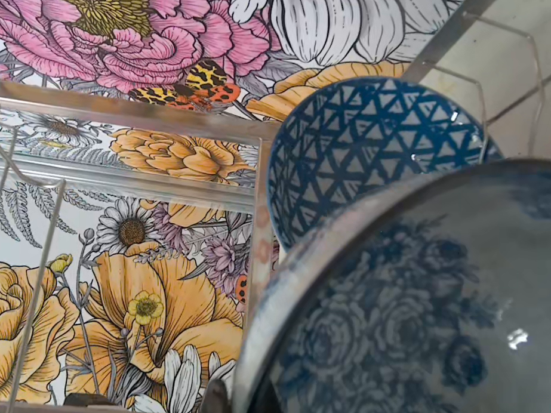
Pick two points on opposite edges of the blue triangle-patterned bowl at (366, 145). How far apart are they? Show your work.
True size ≈ 10.7 cm
Edges: (267, 185), (456, 103)
Apparent size = sqrt((456 - 267)^2 + (185 - 103)^2) = 206 px
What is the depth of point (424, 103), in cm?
21.5
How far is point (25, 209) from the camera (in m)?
0.801
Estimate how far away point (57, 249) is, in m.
0.789
